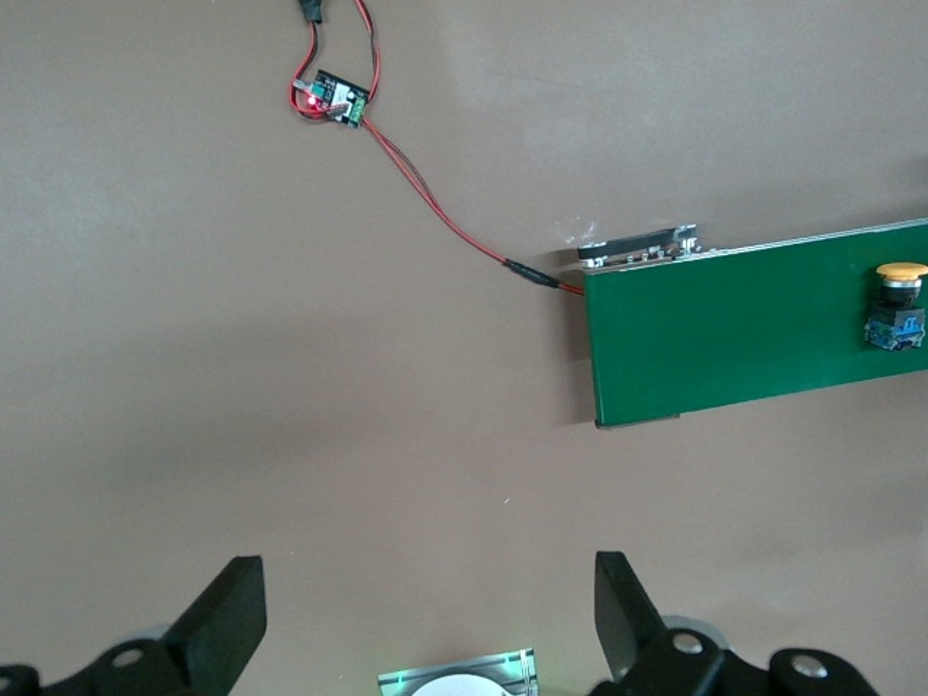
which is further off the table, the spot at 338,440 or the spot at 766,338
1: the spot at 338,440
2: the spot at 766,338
2: the spot at 766,338
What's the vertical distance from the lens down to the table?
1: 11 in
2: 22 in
2: 22 in
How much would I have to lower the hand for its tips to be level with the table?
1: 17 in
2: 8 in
1: 17 in
